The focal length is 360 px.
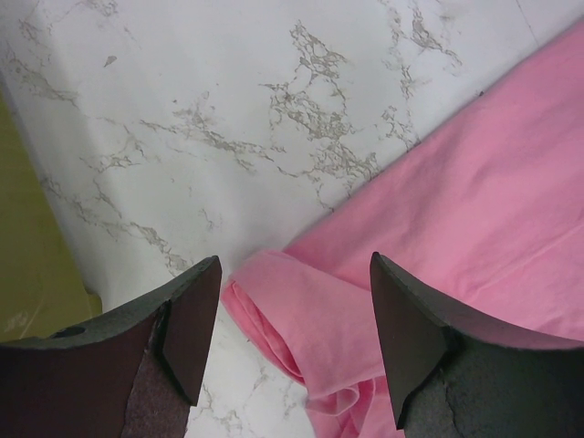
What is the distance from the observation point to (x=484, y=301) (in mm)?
277

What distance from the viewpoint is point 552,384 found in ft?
0.157

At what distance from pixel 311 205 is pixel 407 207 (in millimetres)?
72

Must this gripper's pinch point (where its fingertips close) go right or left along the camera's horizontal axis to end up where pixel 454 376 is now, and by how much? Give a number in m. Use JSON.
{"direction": "right", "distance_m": 0.033}

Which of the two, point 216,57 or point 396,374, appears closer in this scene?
point 396,374

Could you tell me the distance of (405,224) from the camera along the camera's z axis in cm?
25.6

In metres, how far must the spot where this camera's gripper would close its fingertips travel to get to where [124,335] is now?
0.084

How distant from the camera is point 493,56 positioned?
26.5 cm

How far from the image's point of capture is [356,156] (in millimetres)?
276

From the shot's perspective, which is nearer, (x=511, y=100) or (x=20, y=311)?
(x=20, y=311)

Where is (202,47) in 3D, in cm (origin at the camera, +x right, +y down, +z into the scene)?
(-7.5, -13.5, 27.9)

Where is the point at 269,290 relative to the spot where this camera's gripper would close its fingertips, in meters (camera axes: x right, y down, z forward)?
(-0.016, 0.027, 0.086)

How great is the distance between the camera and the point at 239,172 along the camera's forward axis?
0.927 ft

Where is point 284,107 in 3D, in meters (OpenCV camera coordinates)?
(-0.010, -0.088, 0.277)

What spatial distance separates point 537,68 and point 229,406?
1.169 feet

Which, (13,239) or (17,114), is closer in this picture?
(13,239)

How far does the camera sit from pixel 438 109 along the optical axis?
270 mm

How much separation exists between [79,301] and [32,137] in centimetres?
14.3

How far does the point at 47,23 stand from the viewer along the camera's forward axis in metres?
0.285

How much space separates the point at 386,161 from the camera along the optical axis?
27.5 centimetres

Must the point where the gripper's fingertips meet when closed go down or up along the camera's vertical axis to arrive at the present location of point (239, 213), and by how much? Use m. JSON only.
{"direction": "up", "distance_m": 0.024}

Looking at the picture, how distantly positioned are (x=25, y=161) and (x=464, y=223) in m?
0.330

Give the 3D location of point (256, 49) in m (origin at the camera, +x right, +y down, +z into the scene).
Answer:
(-0.031, -0.132, 0.276)

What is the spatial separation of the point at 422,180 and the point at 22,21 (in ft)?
1.121

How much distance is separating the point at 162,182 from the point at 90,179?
61 millimetres

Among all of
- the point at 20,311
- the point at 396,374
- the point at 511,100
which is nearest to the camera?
the point at 396,374

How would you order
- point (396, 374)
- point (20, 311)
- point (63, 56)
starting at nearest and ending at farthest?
1. point (396, 374)
2. point (20, 311)
3. point (63, 56)
